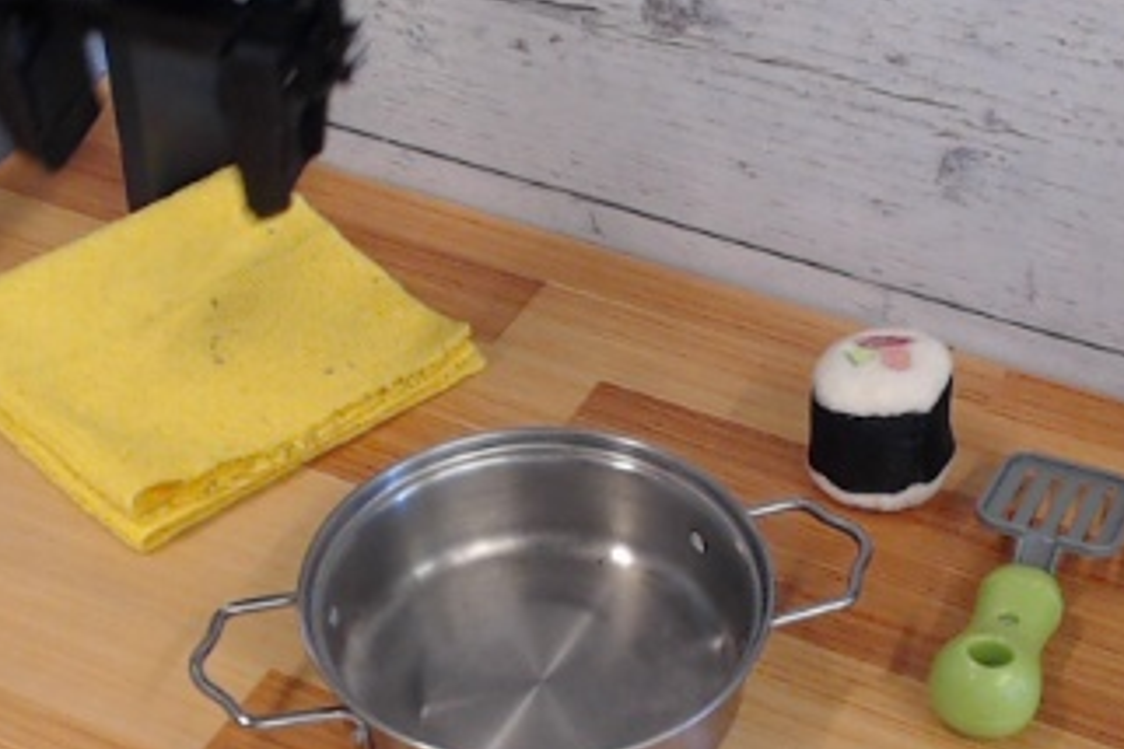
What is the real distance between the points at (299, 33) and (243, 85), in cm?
1.7
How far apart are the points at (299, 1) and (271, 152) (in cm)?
3.5
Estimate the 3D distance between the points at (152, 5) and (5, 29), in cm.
3.4
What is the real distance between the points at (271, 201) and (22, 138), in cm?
6.1
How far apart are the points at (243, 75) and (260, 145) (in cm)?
2.0
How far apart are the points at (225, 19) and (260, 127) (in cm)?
2.3
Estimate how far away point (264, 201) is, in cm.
47.9
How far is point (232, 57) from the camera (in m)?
0.444
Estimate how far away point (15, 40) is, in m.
0.466
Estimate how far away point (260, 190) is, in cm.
47.6
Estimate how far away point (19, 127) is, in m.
0.484
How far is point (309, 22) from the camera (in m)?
0.449
